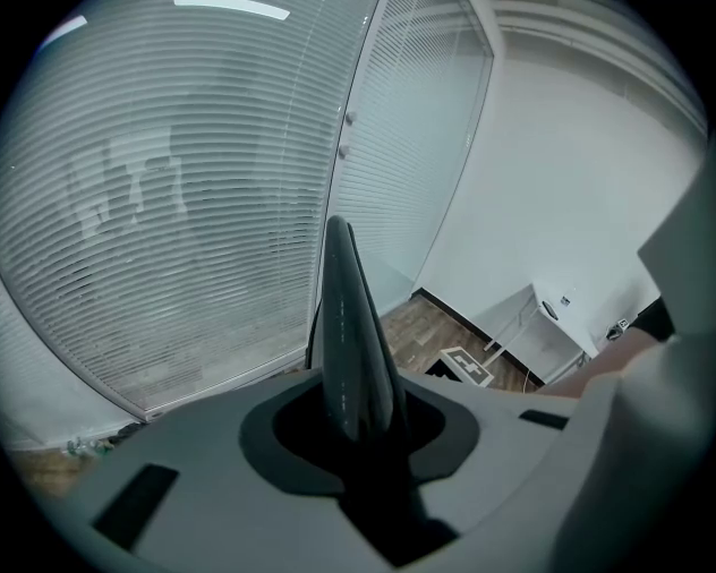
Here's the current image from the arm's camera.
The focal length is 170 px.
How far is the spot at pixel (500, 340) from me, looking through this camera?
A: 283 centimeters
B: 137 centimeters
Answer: B: 137 centimeters
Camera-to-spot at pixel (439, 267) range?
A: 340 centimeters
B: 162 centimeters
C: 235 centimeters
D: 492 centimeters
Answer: B: 162 centimeters
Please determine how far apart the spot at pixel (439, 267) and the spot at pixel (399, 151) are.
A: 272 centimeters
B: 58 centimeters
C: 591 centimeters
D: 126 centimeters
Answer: D: 126 centimeters
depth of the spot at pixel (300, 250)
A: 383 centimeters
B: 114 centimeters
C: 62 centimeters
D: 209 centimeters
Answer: C: 62 centimeters
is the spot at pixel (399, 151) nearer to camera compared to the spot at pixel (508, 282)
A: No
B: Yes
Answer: B: Yes
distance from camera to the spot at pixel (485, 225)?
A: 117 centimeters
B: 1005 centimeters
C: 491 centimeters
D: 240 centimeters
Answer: A: 117 centimeters
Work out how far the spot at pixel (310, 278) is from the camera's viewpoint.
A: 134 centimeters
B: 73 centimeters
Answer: B: 73 centimeters
